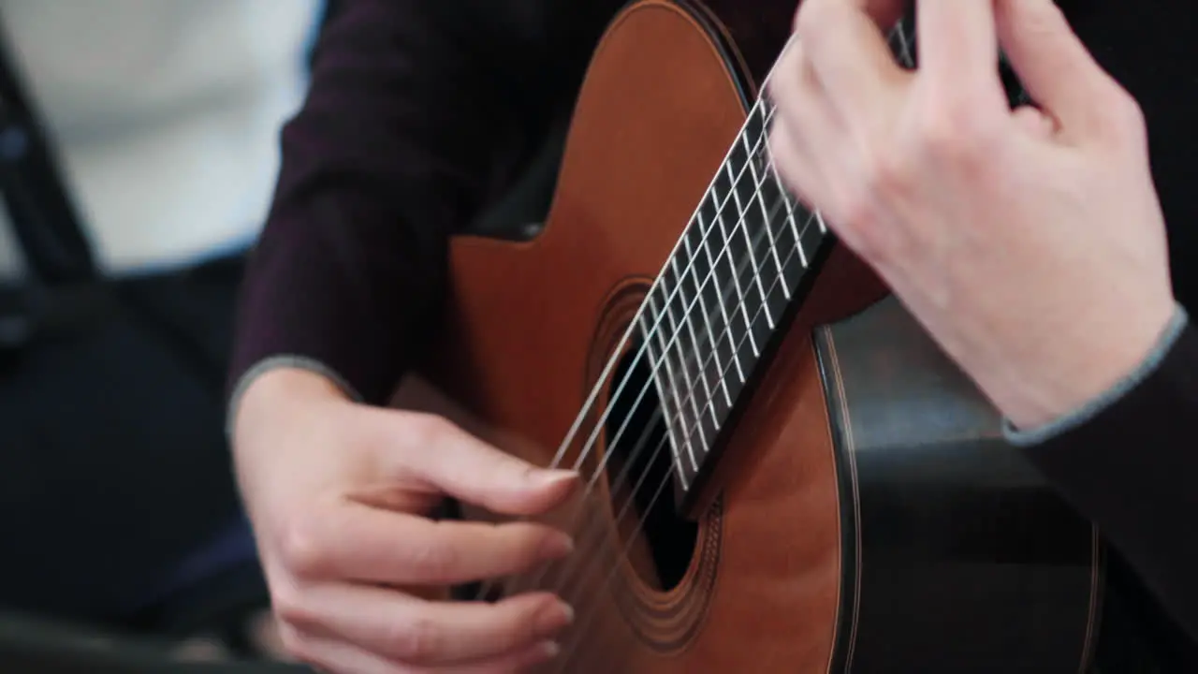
Length of the dark inner soundhole at (645, 476)?
Answer: around 9.2 centimeters
How far is the fretboard at (731, 290) from the dark inner soundhole at (645, 476)?
Answer: around 11.0 centimeters
